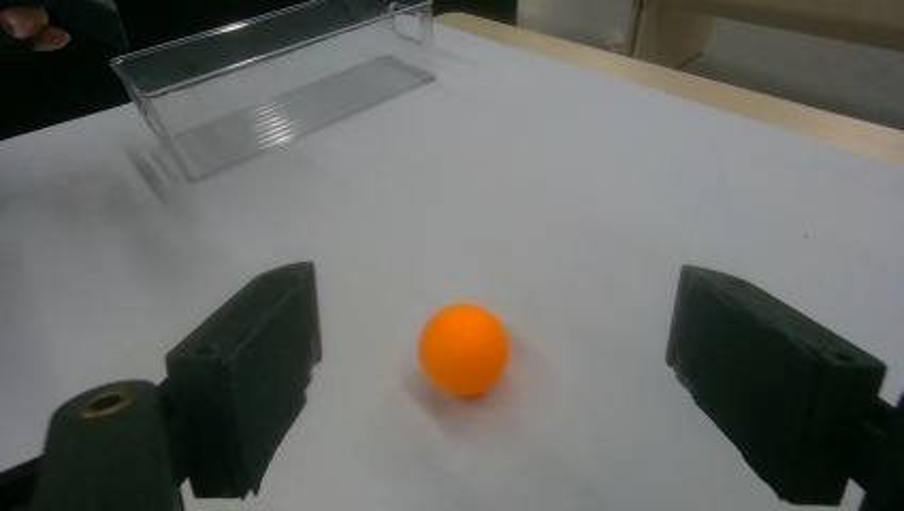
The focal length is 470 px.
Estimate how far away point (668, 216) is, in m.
0.295
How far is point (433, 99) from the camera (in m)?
0.435
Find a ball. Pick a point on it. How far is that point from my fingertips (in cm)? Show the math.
Where the fingertips would meet: at (487, 282), depth ≈ 11.2 cm
Ball: at (463, 350), depth ≈ 19.3 cm
Forward = object depth - fingertip depth = 19.3 - 11.2 = 8.1 cm
Right of the fingertips ≈ -0.4 cm
Down from the fingertips ≈ 3.3 cm
Straight-line distance = √(forward² + right² + down²) = √(8.1² + (-0.4)² + 3.3²) = 8.8 cm
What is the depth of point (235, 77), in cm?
34.3
